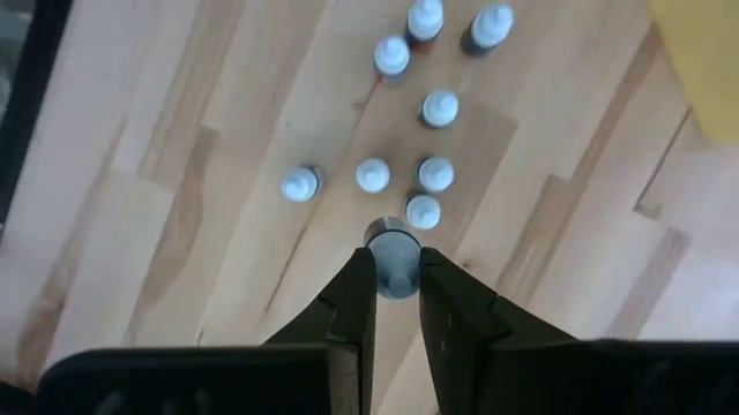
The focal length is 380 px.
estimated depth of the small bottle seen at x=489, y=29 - 18.2 cm
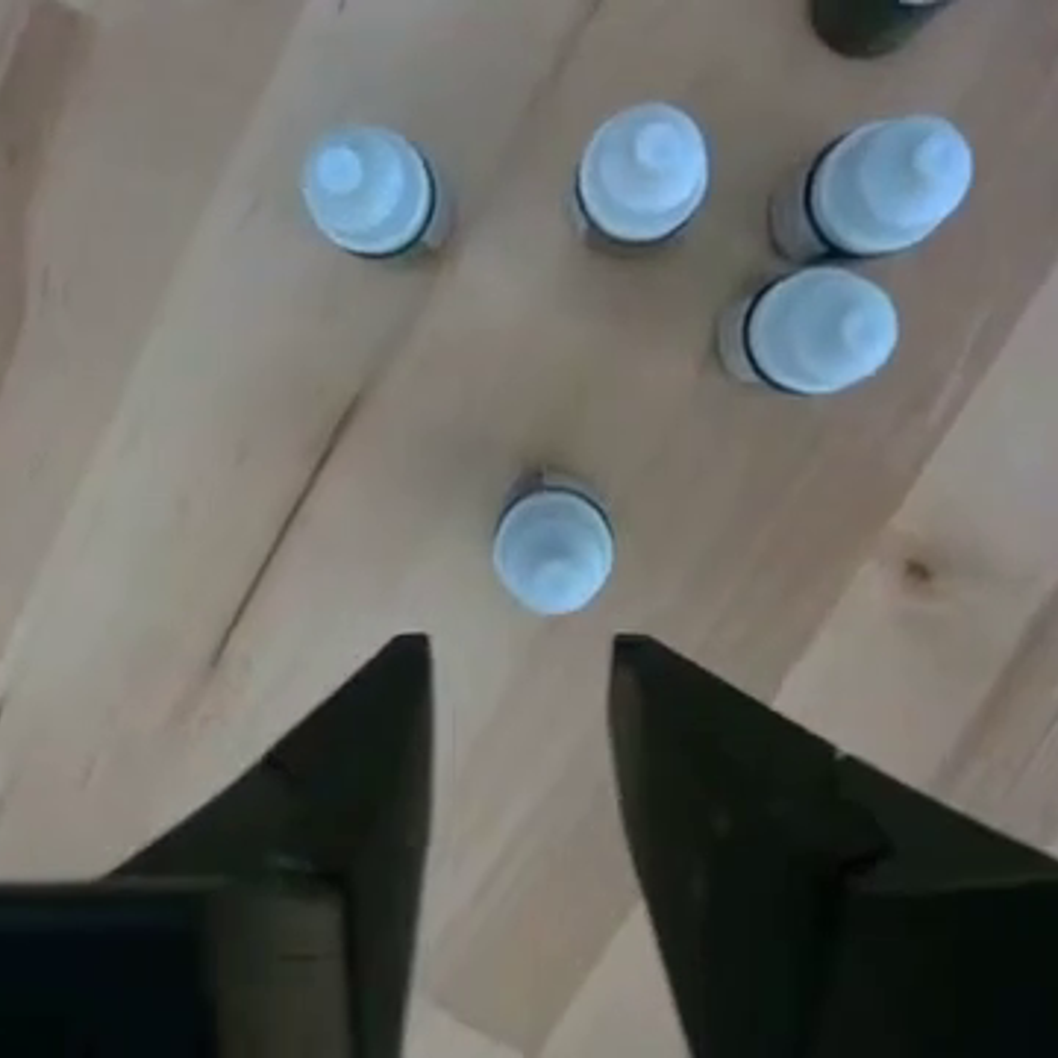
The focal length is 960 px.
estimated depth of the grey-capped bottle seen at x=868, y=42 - 15.3 cm
